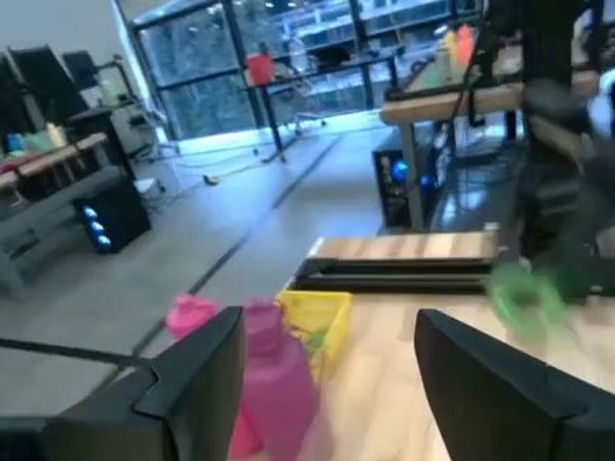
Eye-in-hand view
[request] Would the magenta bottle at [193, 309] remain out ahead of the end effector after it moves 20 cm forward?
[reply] yes
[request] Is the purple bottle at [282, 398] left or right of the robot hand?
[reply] left
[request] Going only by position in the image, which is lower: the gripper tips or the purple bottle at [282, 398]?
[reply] the purple bottle at [282, 398]
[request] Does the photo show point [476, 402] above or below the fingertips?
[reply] below
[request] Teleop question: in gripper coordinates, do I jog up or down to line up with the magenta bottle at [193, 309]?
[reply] down
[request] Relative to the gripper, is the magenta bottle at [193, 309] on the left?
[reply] yes
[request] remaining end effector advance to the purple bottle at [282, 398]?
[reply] 239 mm
